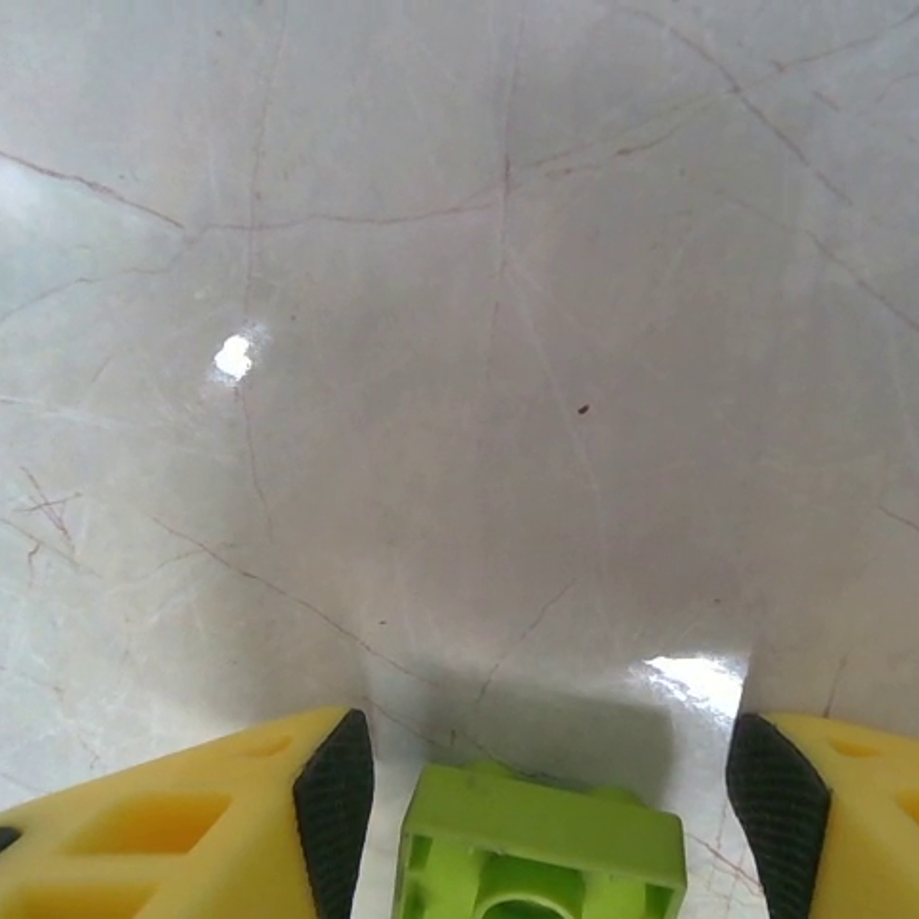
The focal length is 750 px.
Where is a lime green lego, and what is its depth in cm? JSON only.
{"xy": [498, 847], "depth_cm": 8.0}
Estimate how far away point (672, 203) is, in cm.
6.9
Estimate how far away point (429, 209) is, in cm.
7.2
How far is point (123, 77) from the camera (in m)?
0.070
